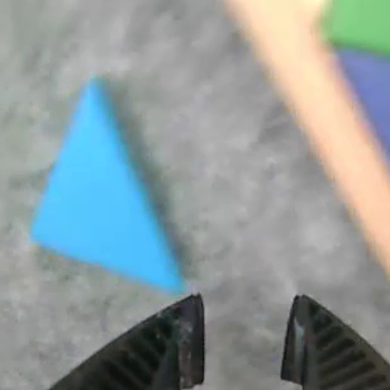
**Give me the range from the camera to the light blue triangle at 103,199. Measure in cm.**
Maybe 12.0 centimeters.

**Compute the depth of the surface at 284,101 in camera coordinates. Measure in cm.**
I'd say 11.8 centimeters.

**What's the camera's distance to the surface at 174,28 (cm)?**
It's about 11.3 centimeters away.

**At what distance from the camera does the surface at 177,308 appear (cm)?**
Approximately 11.4 centimeters.

